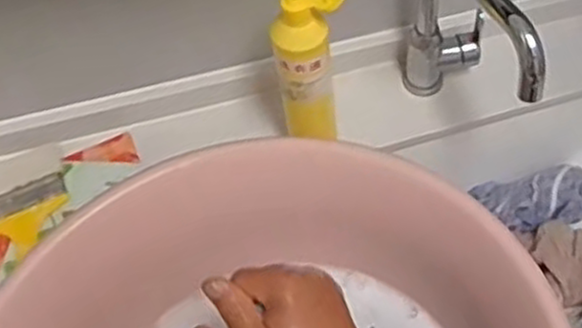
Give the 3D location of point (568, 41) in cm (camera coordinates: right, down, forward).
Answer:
(36.2, -15.8, 93.2)

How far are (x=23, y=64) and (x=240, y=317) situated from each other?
50.5cm

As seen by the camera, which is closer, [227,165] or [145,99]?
[227,165]

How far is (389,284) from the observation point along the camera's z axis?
686 mm

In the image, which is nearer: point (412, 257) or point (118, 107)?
point (412, 257)

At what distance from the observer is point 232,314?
21.17 inches

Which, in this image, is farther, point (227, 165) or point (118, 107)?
point (118, 107)

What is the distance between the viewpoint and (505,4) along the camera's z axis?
2.092 feet

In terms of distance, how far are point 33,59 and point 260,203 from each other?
38.8 cm

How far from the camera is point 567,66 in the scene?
3.066ft

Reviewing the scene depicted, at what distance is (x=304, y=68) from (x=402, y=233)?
185 millimetres

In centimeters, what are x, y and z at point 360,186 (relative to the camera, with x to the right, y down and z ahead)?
(5.9, 1.9, 62.8)

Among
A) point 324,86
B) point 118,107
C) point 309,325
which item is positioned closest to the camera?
point 309,325

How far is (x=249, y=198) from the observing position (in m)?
0.664

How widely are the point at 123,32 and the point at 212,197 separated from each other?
0.345m

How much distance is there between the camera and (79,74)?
925 mm

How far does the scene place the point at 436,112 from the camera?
2.913ft

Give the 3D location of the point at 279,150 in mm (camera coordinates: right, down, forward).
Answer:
(-8, -12, 631)

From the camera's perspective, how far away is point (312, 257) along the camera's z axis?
27.60 inches

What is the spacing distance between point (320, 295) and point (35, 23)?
1.764 feet

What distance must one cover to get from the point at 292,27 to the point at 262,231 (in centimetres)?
18.3

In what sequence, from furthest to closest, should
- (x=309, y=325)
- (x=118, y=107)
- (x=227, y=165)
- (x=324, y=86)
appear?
(x=118, y=107), (x=324, y=86), (x=227, y=165), (x=309, y=325)

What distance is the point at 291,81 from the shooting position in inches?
28.39
